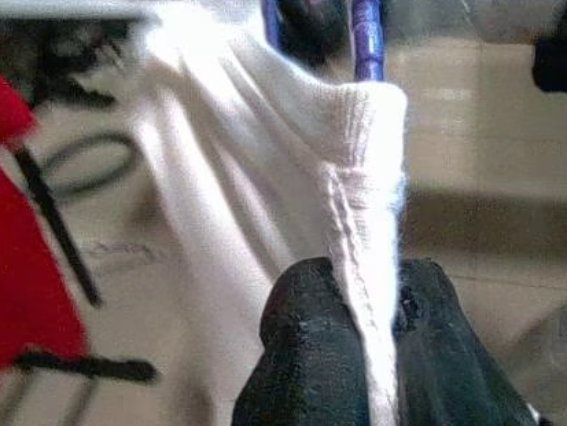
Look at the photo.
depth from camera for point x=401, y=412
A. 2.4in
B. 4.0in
A.
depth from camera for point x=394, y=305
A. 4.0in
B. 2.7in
B.
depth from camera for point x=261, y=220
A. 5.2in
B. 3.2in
A.
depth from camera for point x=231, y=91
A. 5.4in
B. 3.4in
A.
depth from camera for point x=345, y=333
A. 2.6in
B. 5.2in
A.
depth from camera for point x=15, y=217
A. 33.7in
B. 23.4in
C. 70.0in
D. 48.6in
A.
